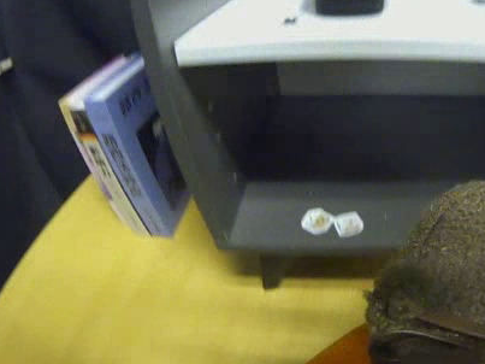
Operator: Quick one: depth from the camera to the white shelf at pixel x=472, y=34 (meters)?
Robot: 0.21
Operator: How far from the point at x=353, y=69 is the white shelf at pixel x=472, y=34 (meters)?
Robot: 0.32
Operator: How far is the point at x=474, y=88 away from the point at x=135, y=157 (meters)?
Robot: 0.49
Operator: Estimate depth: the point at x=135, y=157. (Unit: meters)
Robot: 0.50
